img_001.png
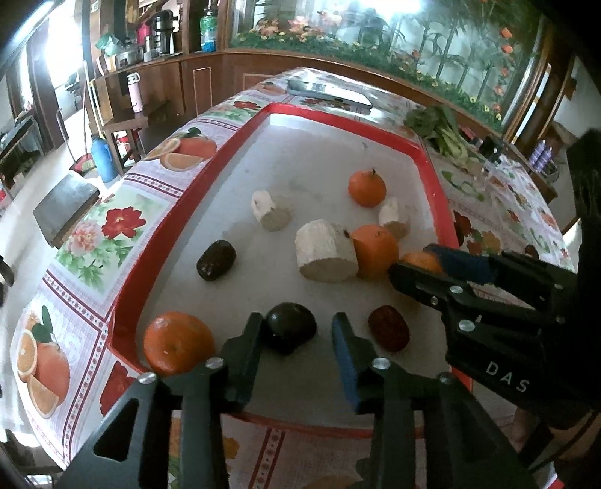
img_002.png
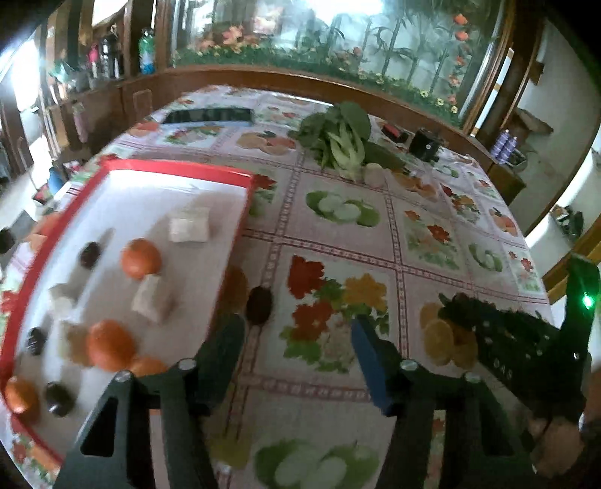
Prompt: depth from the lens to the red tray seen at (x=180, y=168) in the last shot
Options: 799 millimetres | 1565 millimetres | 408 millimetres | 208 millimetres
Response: 208 millimetres

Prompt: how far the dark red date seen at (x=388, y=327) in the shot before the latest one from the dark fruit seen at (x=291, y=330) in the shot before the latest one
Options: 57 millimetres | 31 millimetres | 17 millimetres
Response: 57 millimetres

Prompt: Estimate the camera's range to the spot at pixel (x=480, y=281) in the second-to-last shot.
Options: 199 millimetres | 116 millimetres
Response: 116 millimetres

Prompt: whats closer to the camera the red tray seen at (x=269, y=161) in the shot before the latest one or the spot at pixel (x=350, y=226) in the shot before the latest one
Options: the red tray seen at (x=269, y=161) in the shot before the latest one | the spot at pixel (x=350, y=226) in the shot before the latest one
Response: the spot at pixel (x=350, y=226) in the shot before the latest one

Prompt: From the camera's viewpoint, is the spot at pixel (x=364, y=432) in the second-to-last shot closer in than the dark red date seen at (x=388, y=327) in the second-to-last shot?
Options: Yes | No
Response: Yes

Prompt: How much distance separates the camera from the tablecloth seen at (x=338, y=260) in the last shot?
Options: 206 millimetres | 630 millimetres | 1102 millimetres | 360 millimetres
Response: 206 millimetres

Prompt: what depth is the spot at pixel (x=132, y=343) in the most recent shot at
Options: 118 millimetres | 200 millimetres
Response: 118 millimetres

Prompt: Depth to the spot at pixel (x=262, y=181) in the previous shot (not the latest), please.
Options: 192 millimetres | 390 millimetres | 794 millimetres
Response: 192 millimetres

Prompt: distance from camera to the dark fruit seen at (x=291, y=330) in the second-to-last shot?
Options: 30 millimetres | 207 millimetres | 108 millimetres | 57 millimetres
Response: 108 millimetres

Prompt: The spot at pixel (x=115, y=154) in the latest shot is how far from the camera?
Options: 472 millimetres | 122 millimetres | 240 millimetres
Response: 240 millimetres

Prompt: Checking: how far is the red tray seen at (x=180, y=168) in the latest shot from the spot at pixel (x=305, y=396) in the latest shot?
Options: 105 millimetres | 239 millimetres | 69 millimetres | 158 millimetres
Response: 239 millimetres

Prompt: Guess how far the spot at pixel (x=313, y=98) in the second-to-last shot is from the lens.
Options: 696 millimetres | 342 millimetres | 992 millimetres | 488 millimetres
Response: 342 millimetres

